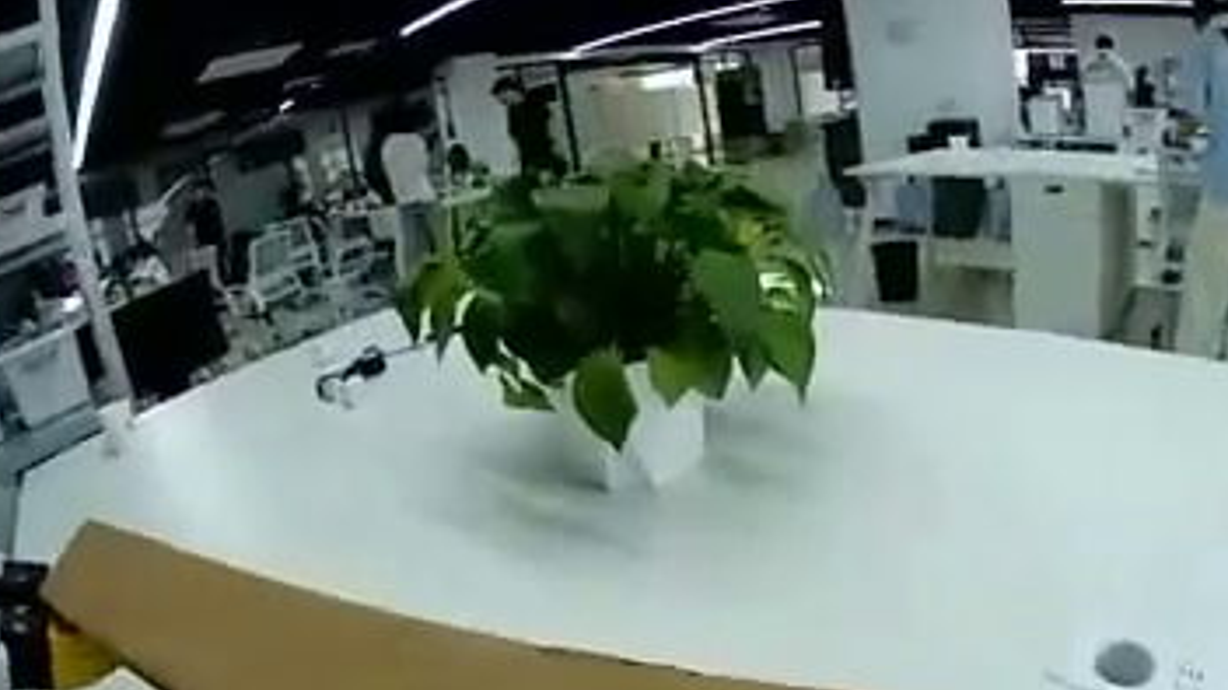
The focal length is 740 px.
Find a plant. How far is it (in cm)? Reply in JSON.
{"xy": [662, 267], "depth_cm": 56.1}
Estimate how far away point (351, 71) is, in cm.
519.8
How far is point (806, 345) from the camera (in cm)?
60.0
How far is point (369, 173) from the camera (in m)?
5.413
